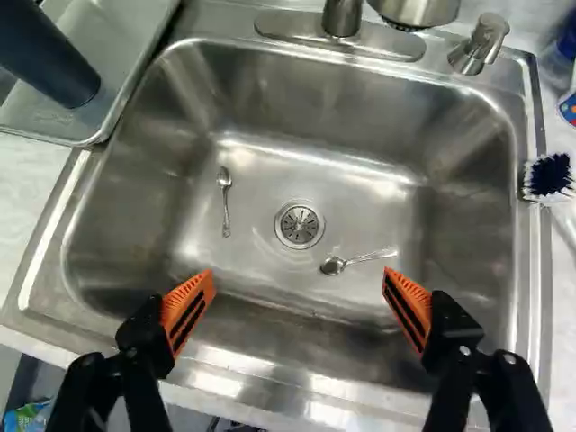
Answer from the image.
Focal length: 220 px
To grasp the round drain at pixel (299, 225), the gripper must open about 11 centimeters.
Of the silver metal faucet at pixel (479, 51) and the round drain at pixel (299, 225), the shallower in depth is the silver metal faucet.
